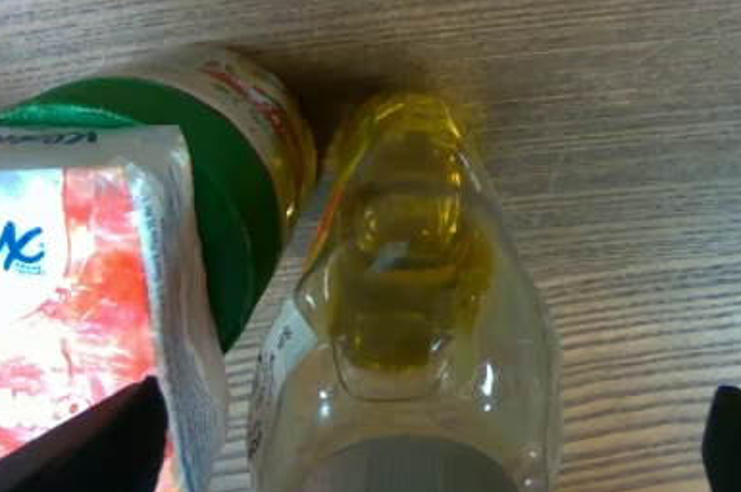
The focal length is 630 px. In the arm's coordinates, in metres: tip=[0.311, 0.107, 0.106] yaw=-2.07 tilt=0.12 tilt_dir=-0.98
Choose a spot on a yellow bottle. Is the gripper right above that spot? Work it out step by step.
Yellow bottle: at (374, 373)
Spot straight below the gripper: (432, 411)
Error right in the image ≈ -0.009 m
Error up in the image ≈ 0.004 m
Image right, in the arm's axes = (cos(yaw), sin(yaw)) = (cos(-2.07), sin(-2.07)) = (-0.479, -0.878)
Image up, in the arm's axes = (-sin(yaw), cos(yaw)) = (0.878, -0.479)
Move = error right · image right + error up · image up = -0.009 · (-0.479, -0.878) + 0.004 · (0.878, -0.479) = (0.008, 0.006) m
New position = tip + move = (0.311, 0.107) + (0.008, 0.006) = (0.319, 0.113) m
Length of the move = √(0.008² + 0.006²) = 0.010 m
Lined up (within 0.02 m)? 0.010 < 0.02, so yes
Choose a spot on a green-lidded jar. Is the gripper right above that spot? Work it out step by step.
Green-lidded jar: at (195, 89)
Spot straight below the gripper: (432, 411)
Error right in the image ≈ -0.050 m
Error up in the image ≈ 0.040 m
Image right, in the arm's axes = (cos(yaw), sin(yaw)) = (cos(-2.07), sin(-2.07)) = (-0.479, -0.878)
Image up, in the arm's axes = (-sin(yaw), cos(yaw)) = (0.878, -0.479)
Move = error right · image right + error up · image up = -0.050 · (-0.479, -0.878) + 0.040 · (0.878, -0.479) = (0.059, 0.025) m
New position = tip + move = (0.311, 0.107) + (0.059, 0.025) = (0.370, 0.132) m
Length of the move = √(0.059² + 0.025²) = 0.064 m
Lined up (within 0.02 m)? 0.064 ≥ 0.02, so no
